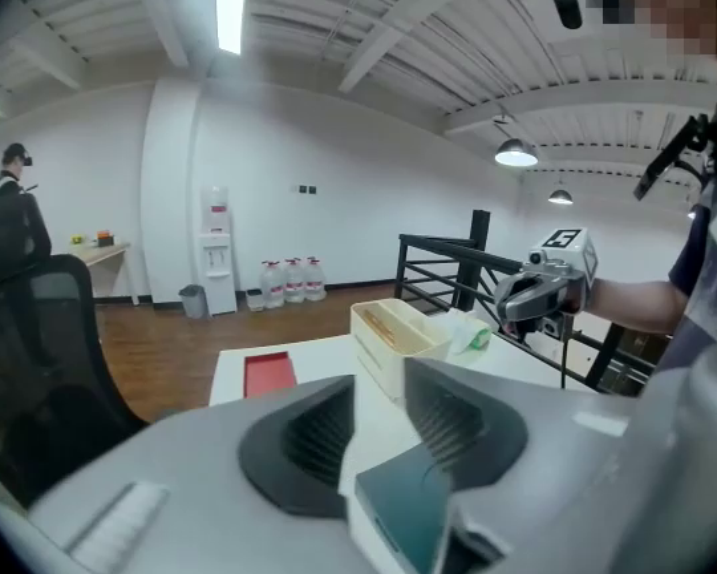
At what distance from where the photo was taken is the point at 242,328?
6.055ft

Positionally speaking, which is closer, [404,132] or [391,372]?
[391,372]

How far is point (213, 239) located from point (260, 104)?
168.3cm

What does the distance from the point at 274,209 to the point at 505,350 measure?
8.303ft

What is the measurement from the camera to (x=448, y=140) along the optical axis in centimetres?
259.5

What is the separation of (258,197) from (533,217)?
5.58 metres

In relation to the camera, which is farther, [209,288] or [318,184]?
[318,184]

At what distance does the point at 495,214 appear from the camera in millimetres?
3635

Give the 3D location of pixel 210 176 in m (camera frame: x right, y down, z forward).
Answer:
(-1.707, -1.206, 1.802)

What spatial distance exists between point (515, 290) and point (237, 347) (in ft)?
6.34

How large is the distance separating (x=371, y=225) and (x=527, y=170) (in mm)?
4457

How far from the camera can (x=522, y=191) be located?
3.71m

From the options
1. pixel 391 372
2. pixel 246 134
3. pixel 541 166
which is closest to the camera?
pixel 391 372

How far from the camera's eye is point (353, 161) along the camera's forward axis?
2365mm

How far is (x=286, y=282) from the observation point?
2374 mm

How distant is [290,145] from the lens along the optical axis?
79.79 inches

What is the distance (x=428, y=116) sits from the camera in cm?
231.1

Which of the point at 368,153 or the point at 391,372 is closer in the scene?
the point at 391,372

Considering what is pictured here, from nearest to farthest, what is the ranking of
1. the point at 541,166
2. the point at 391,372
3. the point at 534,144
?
the point at 391,372 < the point at 534,144 < the point at 541,166

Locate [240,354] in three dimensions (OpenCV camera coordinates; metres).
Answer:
(-0.296, 0.173, 0.466)

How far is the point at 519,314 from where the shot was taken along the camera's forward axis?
19.3cm

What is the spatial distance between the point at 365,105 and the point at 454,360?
2.99m

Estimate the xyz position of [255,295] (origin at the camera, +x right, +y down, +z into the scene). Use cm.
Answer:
(-114.4, 11.0, 212.9)
